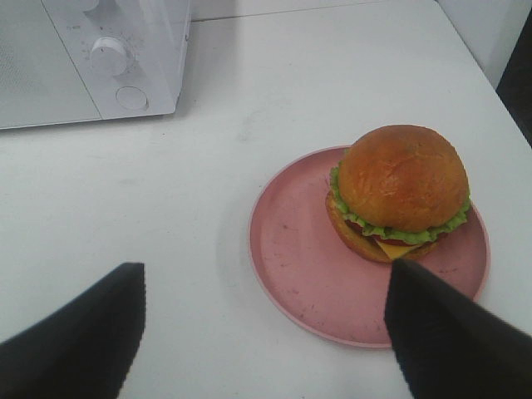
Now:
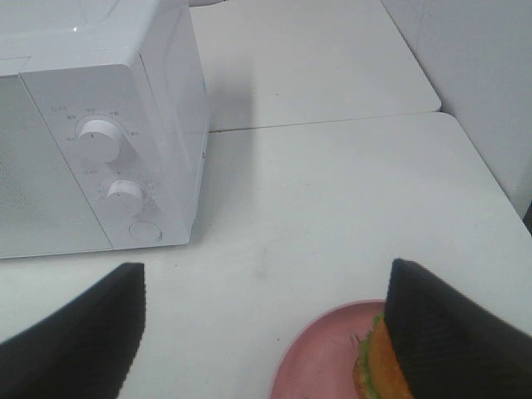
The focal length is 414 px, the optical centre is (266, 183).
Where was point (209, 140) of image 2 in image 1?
[193, 27]
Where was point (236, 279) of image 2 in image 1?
[220, 143]
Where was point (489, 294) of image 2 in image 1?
[454, 145]
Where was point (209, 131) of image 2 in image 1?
[192, 21]
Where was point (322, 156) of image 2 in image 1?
[305, 39]
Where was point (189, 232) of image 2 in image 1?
[174, 102]
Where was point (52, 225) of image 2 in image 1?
[41, 91]
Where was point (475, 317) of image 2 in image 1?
on the gripper
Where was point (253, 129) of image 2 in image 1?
[236, 17]
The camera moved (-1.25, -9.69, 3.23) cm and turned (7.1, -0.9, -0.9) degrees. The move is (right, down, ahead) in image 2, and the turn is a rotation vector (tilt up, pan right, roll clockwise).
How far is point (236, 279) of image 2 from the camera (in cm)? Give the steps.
Match in image 1: (220, 143)
Lens distortion: small
With the camera's turn undone = (220, 143) rotated by (-7.1, 0.9, 0.9) degrees = (227, 194)
Shift in y = 194 − 279 = -85 px
Pixels from centre = 194 − 183 = 11 px
Depth = (focal length × move down − pixels from centre × move ahead) / shift = (414 × (-9.69) − 11 × 3.23) / (-85) = (-4011.66 − 35.53) / (-85) = -4047.19 / (-85) = 47.6 cm
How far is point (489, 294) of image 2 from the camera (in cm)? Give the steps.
Match in image 1: (454, 145)
Lens distortion: small
With the camera's turn undone = (454, 145) rotated by (-7.1, 0.9, 0.9) degrees = (461, 199)
Shift in y = 199 − 294 = -95 px
Pixels from centre = 199 − 183 = 16 px
Depth = (focal length × move down − pixels from centre × move ahead) / shift = (414 × (-9.69) − 16 × 3.23) / (-95) = (-4011.66 − 51.68) / (-95) = -4063.34 / (-95) = 42.8 cm
